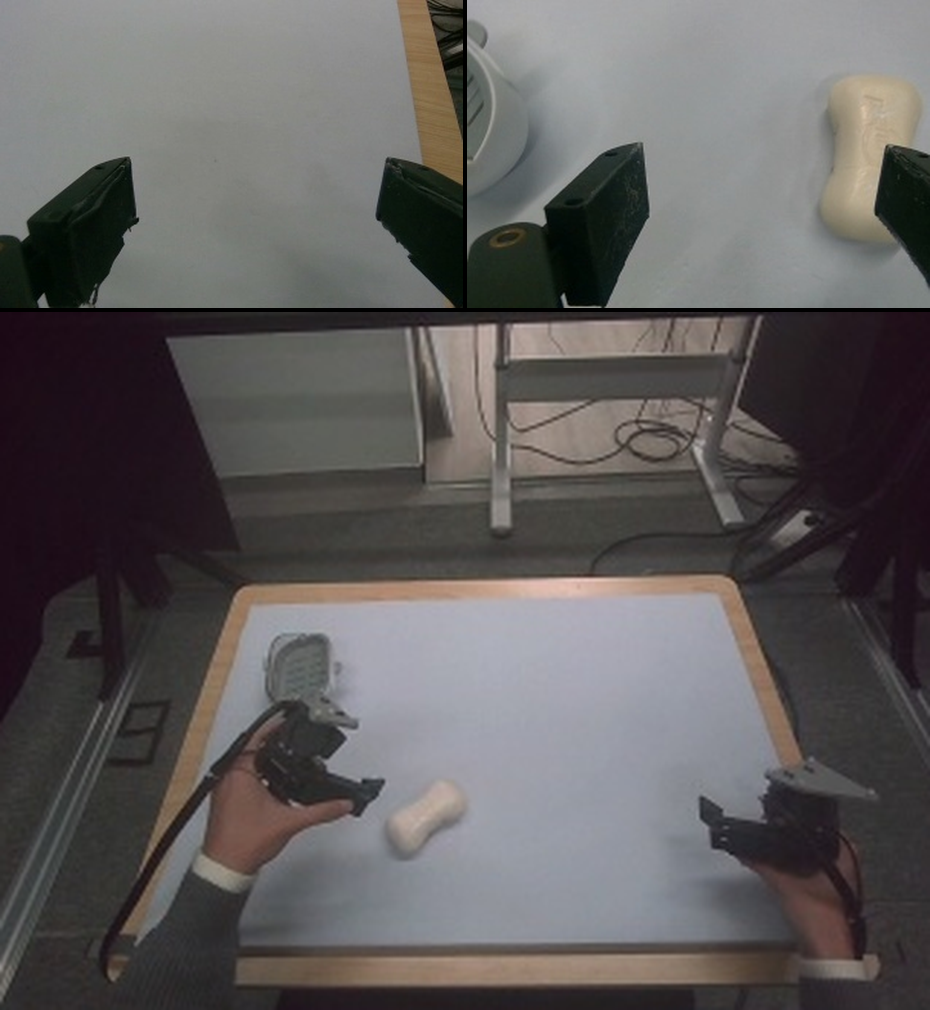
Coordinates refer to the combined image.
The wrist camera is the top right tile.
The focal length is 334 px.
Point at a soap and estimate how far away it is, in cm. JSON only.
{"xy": [867, 142], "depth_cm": 17.2}
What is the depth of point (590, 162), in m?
0.211
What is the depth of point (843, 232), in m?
0.174
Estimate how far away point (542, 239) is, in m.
0.070
